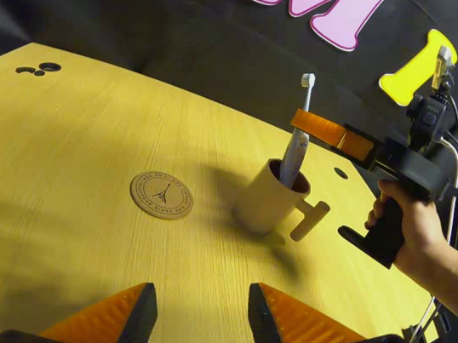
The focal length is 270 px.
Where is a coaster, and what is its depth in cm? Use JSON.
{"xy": [161, 195], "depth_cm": 36.5}
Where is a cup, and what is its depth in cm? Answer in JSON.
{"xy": [267, 198], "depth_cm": 36.4}
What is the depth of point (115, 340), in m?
0.08
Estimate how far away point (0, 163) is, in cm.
26.8
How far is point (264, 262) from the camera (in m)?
0.35
